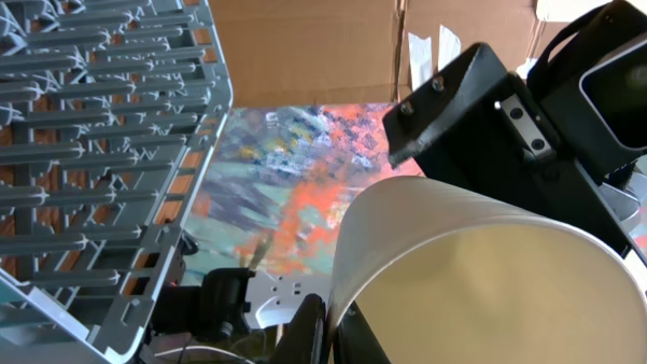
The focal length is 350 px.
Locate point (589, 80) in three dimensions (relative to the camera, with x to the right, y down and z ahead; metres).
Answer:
(0.119, -0.046, 0.154)

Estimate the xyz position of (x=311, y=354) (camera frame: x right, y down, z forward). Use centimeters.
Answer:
(-0.2, 3.1, 6.3)

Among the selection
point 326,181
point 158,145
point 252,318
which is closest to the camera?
point 252,318

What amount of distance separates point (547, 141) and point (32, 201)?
1.069ft

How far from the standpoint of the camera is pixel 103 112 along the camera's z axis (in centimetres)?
32.4

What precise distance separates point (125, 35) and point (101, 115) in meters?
0.218

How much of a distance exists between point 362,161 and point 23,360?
84.9 cm

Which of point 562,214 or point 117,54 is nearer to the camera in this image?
point 562,214

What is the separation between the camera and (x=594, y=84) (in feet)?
0.502

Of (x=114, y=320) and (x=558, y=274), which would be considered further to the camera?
(x=114, y=320)

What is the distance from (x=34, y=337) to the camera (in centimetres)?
26.7

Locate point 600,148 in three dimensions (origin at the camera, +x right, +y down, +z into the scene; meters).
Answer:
(0.130, -0.016, 0.161)

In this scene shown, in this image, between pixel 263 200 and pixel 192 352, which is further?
pixel 263 200

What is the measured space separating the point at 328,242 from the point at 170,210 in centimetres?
86.2

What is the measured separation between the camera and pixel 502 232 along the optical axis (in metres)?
0.117

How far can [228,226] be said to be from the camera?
1.252m

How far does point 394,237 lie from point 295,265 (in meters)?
1.344

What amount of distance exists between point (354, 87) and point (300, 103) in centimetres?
14.2

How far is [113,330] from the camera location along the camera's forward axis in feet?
1.095

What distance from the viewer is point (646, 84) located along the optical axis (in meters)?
0.143

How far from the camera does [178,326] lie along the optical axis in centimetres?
45.2

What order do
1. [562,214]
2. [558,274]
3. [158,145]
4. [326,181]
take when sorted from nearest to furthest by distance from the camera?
[558,274]
[562,214]
[158,145]
[326,181]

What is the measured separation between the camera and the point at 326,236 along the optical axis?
49.37 inches
